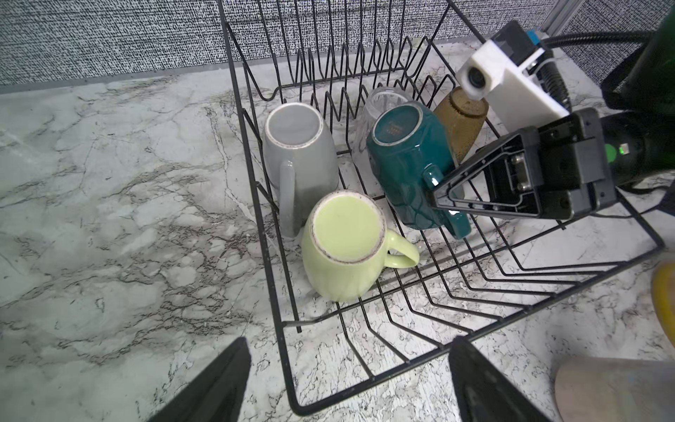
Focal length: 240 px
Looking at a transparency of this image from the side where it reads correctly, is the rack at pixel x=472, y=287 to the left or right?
right
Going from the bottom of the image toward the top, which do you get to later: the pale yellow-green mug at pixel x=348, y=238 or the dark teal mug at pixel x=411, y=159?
the dark teal mug
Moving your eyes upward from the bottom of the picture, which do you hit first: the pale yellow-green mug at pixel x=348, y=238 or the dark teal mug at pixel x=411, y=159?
the pale yellow-green mug
